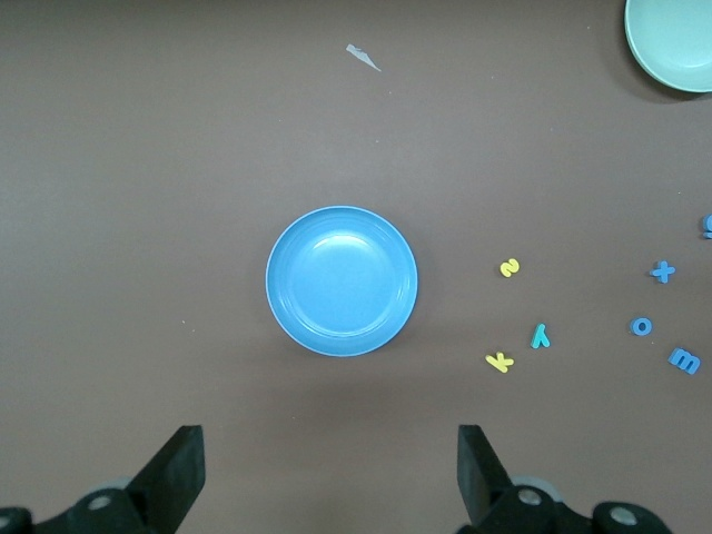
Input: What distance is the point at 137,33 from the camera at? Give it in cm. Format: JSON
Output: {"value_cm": 56.5}
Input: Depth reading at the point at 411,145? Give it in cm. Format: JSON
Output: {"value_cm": 57.2}
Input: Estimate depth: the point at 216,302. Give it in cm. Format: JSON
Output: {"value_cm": 59.1}
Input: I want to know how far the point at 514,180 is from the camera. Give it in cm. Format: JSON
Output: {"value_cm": 57.3}
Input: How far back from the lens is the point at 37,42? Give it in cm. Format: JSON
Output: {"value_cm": 56.8}
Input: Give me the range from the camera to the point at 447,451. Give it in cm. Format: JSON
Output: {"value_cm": 60.3}
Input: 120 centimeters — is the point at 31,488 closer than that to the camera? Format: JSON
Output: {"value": true}
